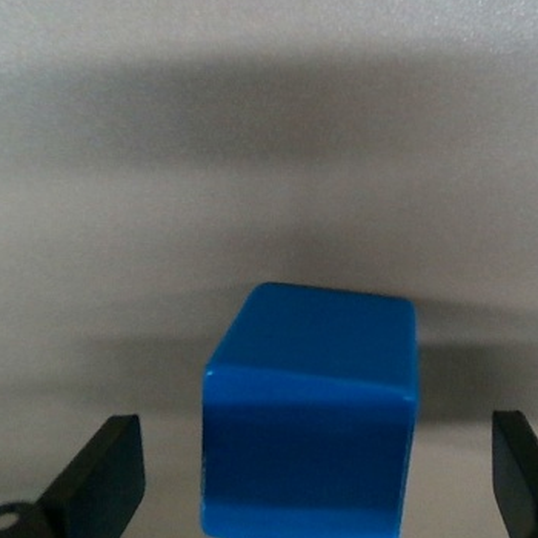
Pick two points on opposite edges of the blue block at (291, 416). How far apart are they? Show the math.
Physical size ≈ 4.9 cm
Endpoints: (203, 405), (412, 433)
Size in pixels = √((412 - 203)² + (433 - 405)²) = 211 px
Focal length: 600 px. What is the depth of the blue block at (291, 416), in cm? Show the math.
Distance = focal length × physical size / size in pixels = 600 × 4.9 / 211 = 13.9 cm
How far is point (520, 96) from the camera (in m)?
0.158
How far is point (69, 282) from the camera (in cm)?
18.4
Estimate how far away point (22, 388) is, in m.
0.195
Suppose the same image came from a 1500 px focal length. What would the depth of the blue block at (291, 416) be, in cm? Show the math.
Distance = focal length × physical size / size in pixels = 1500 × 4.9 / 211 = 34.8 cm
